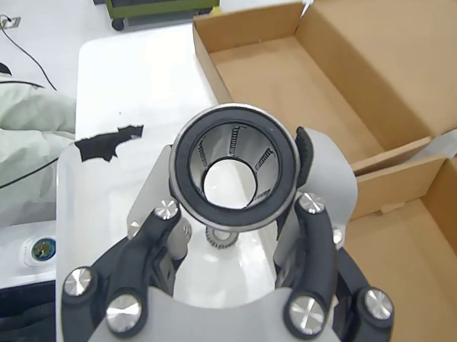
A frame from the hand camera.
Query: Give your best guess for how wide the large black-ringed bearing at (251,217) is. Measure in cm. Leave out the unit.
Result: 5.1
